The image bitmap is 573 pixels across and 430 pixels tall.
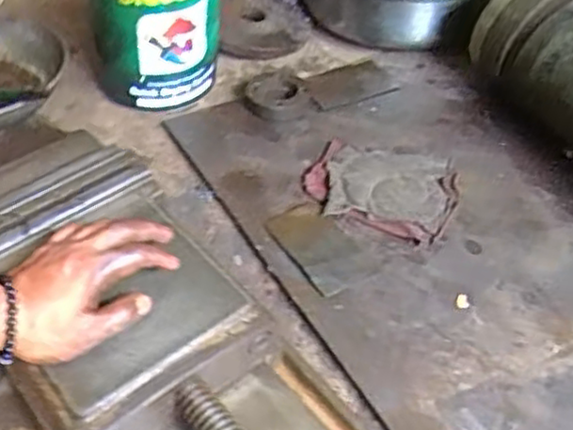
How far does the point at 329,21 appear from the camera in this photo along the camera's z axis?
1113mm

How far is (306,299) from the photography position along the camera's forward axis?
0.72 meters

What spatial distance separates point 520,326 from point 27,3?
1069 mm

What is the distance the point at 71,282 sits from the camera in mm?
488

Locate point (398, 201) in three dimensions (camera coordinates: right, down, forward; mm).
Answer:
(122, -14, 826)

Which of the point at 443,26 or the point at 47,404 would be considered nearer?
the point at 47,404

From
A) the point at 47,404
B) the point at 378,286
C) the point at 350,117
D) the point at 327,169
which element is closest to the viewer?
the point at 47,404

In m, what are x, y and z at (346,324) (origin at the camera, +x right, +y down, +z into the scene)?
(0.056, 0.106, 0.704)

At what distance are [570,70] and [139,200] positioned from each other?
0.52 meters

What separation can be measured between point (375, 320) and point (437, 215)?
0.17 m

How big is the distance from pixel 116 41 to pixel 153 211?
14.66 inches

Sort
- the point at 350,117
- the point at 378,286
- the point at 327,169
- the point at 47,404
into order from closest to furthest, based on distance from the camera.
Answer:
the point at 47,404 < the point at 378,286 < the point at 327,169 < the point at 350,117

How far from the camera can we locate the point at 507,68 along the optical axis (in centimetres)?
90.6

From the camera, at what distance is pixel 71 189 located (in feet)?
2.08

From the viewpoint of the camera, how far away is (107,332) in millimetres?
497

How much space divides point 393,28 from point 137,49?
38.2 centimetres

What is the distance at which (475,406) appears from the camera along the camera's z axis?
0.66 metres

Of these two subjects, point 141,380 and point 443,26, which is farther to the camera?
point 443,26

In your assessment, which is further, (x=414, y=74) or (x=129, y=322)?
(x=414, y=74)

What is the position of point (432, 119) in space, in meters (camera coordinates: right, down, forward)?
(0.182, -0.122, 0.956)

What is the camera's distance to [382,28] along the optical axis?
1.06 meters

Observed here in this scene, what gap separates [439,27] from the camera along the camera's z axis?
1.02 meters

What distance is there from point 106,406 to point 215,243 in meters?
0.32
